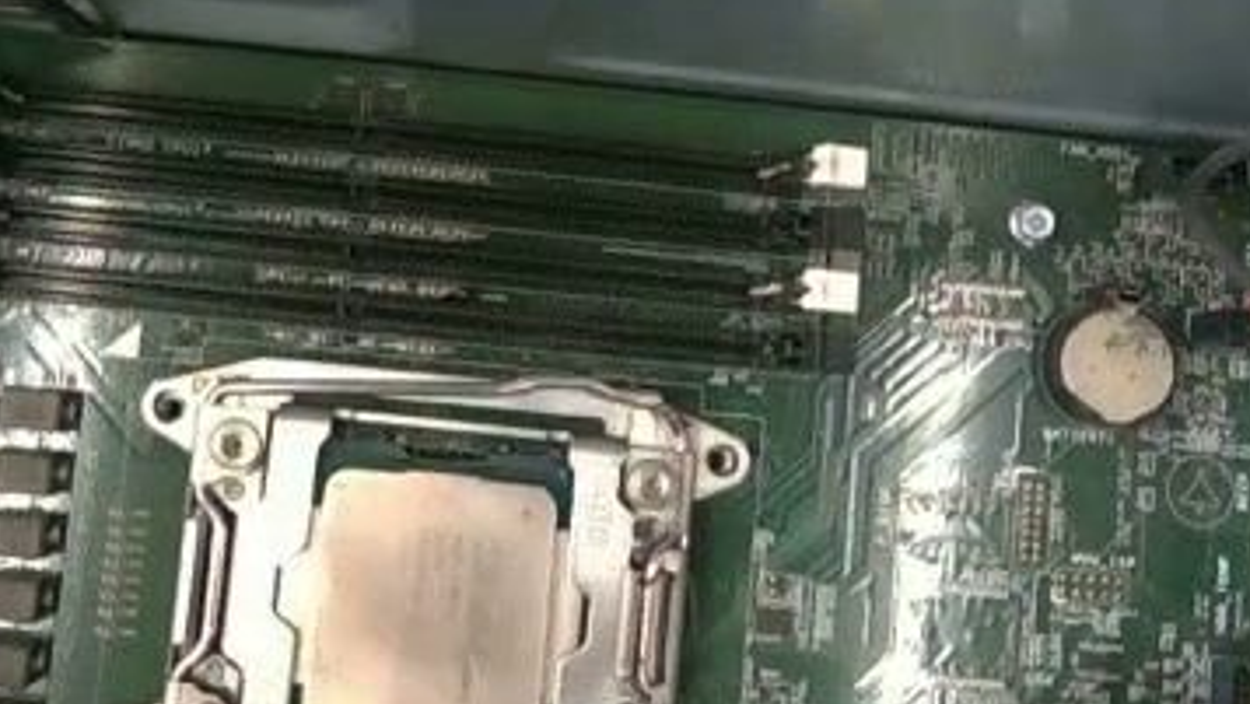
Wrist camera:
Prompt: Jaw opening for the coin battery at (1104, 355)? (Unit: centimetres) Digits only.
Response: 2.3

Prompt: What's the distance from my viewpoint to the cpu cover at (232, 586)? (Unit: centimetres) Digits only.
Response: 22.7

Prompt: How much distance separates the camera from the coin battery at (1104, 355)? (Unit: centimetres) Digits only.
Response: 23.7

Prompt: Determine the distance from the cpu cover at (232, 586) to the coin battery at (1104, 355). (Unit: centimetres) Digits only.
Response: 15.2

